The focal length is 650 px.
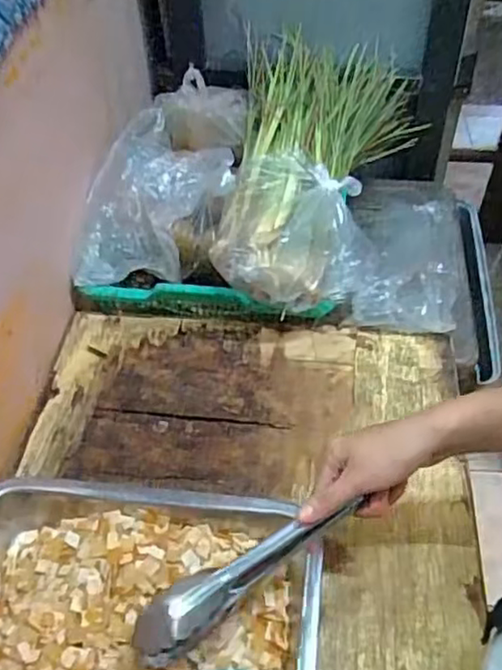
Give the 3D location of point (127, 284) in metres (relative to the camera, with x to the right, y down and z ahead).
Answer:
(-0.141, -0.060, 0.758)

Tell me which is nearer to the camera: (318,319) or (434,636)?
(434,636)

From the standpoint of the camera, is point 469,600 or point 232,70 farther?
point 232,70

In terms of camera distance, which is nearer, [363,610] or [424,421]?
[424,421]

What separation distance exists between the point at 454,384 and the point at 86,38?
1.997ft

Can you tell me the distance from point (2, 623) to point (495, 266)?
6.178ft

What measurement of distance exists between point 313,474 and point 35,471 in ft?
0.882

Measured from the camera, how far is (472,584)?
551mm

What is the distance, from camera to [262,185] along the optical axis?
30.91 inches

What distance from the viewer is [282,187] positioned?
78.2 centimetres

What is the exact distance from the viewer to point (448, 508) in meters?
0.596

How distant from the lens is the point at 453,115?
3.356 ft

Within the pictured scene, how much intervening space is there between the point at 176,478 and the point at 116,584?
0.405ft

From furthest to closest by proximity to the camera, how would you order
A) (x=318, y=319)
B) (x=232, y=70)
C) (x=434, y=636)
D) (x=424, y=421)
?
(x=232, y=70), (x=318, y=319), (x=434, y=636), (x=424, y=421)

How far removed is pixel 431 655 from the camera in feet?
1.698

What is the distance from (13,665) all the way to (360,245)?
1.793 feet

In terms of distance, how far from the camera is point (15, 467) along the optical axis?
666 millimetres

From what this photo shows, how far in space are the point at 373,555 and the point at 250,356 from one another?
257 millimetres

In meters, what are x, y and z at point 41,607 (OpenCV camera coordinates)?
(-0.158, 0.207, 0.513)

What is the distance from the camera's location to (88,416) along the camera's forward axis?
0.683 metres

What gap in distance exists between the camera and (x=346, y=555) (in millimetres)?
574

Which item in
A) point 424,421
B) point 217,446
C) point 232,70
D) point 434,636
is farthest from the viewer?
point 232,70

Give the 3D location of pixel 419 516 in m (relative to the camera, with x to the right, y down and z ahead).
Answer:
(0.157, 0.166, 0.593)
